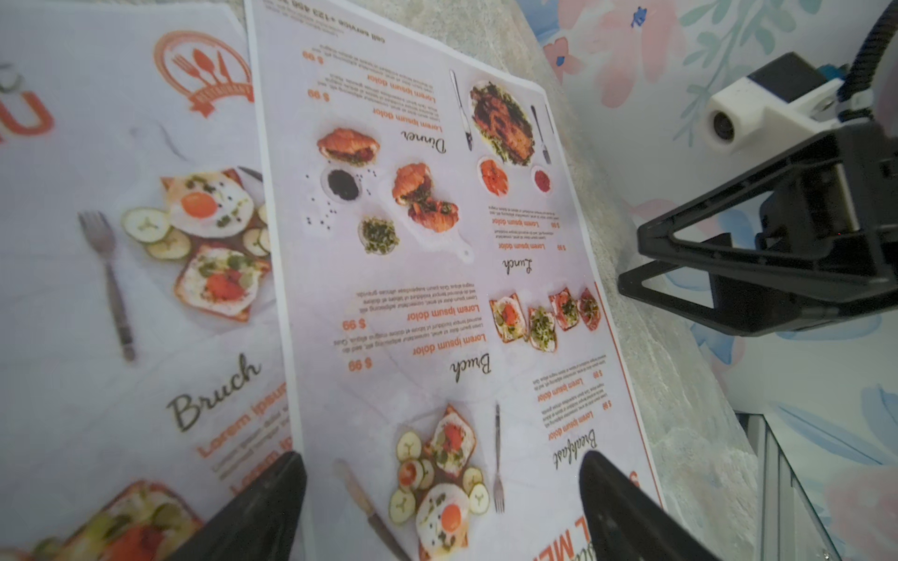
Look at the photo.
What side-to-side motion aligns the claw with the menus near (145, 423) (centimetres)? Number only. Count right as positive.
-8.2

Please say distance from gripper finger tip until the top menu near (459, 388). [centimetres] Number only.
5.0

